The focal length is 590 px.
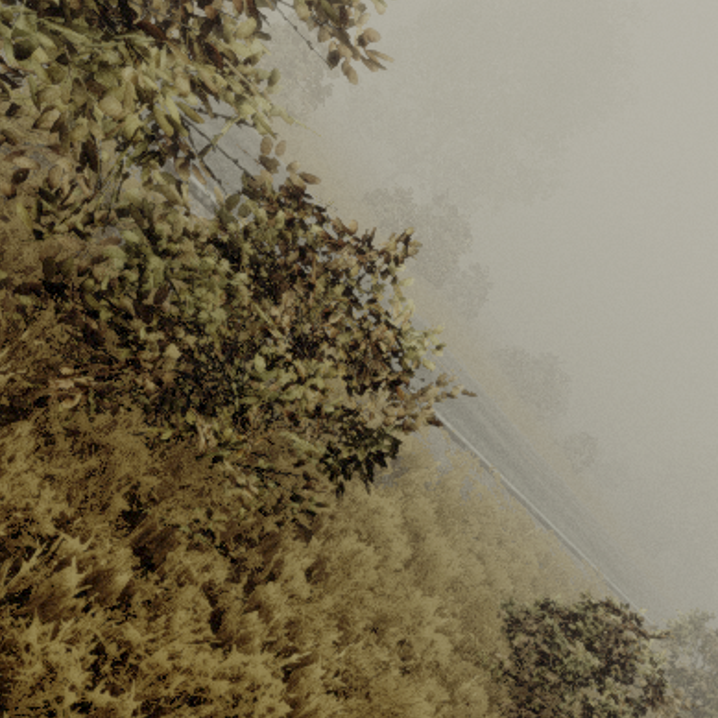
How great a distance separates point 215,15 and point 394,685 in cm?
452

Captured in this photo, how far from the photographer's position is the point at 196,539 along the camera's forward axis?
4112 mm

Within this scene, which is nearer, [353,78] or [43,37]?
[43,37]

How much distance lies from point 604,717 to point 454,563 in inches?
104

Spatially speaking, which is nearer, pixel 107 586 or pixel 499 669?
pixel 107 586

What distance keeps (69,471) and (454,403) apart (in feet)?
40.2

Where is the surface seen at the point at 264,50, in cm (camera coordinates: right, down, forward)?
(-70, -236, 512)

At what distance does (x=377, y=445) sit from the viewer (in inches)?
168

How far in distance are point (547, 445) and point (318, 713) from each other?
2911 cm

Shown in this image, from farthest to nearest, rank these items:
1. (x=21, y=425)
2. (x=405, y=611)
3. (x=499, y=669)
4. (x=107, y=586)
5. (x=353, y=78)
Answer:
(x=499, y=669), (x=405, y=611), (x=353, y=78), (x=21, y=425), (x=107, y=586)

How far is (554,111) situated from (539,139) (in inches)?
128

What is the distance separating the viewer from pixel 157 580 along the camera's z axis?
152 inches

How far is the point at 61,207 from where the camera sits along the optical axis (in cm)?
383

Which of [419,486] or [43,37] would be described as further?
[419,486]

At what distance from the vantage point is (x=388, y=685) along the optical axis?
4279 millimetres

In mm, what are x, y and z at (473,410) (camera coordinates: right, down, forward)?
(3354, 1551, 16768)

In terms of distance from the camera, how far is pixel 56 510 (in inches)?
128

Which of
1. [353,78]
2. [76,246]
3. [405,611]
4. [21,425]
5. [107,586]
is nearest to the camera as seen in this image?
[107,586]

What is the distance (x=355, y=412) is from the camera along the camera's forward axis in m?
4.46

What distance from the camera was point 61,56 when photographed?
10.6 feet

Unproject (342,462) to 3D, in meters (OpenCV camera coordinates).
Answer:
(-0.10, 0.74, 4.09)
